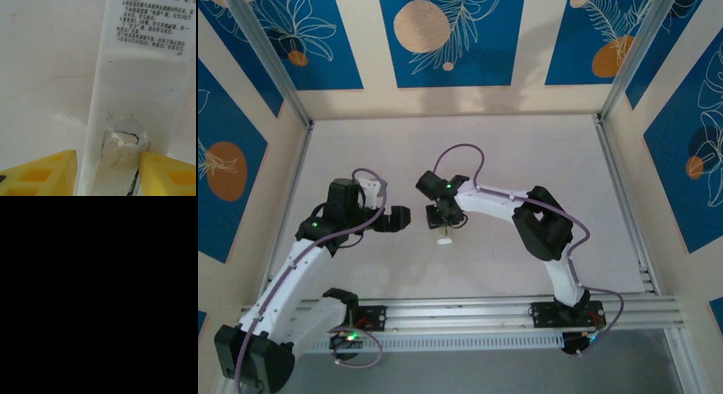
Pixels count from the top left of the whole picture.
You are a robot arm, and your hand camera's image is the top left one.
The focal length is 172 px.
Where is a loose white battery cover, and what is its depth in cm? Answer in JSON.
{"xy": [120, 167], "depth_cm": 9.1}
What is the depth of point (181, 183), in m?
0.070
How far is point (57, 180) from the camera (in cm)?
6.2
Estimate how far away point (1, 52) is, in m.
0.113
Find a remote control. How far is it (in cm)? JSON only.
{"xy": [146, 76], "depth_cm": 8.3}
